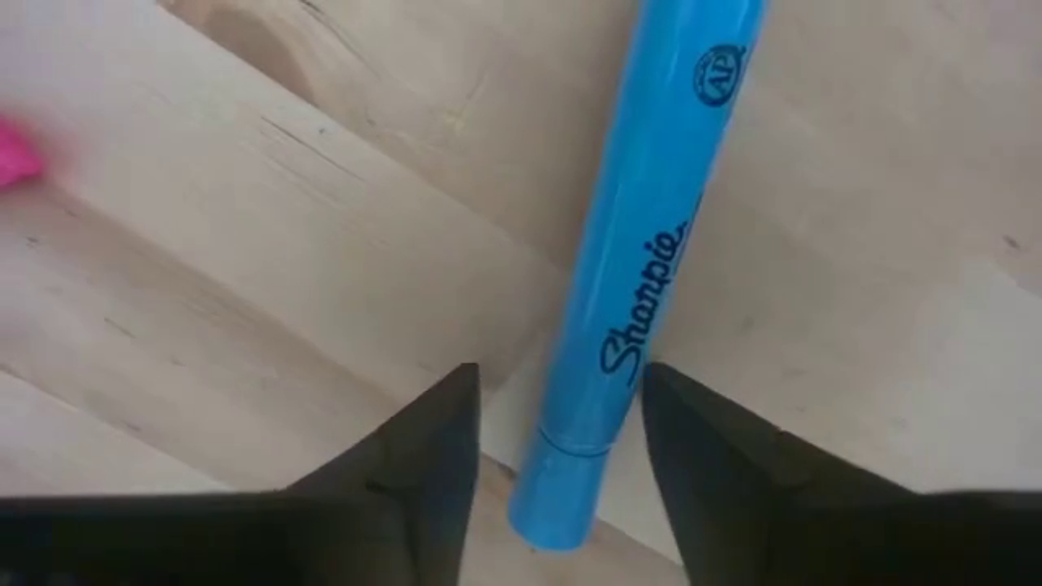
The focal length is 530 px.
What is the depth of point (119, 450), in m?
0.13
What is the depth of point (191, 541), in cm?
3.5
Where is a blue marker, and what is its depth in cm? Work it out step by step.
Position in the image: (642, 279)
Edge pixels: (578, 255), (673, 280)
Apparent span = √((673 − 578)² + (280 − 255)²) = 98 px
True span ≈ 1.6 cm
Distance from the camera = focal length × true span ÷ apparent span = 530 × 1.6 ÷ 98 = 8.7 cm
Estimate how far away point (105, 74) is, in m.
0.10
